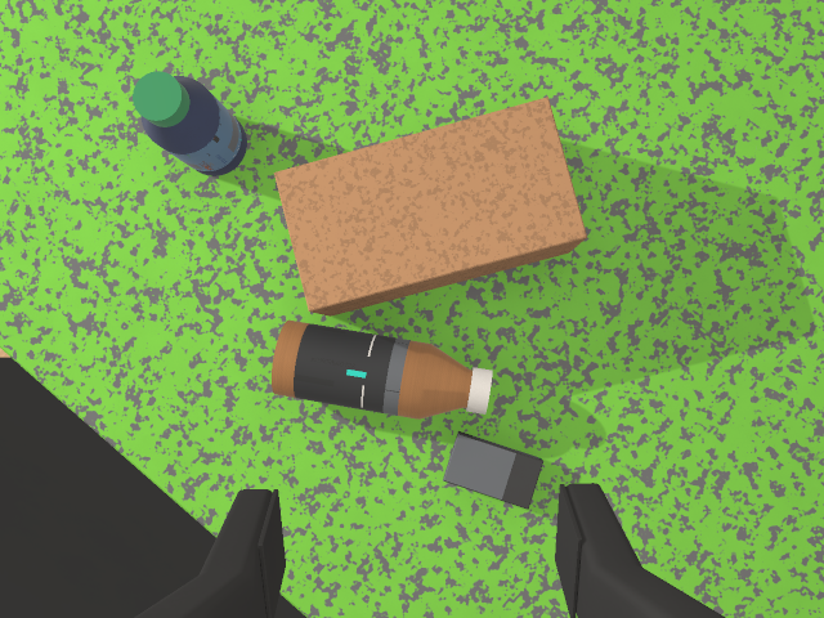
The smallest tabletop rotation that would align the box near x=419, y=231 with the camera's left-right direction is 15°.
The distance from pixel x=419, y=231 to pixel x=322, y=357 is 10.4 centimetres.
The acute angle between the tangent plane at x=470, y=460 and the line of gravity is 90°.
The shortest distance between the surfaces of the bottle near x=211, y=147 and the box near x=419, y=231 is 5.2 centimetres.
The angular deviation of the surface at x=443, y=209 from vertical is 90°.
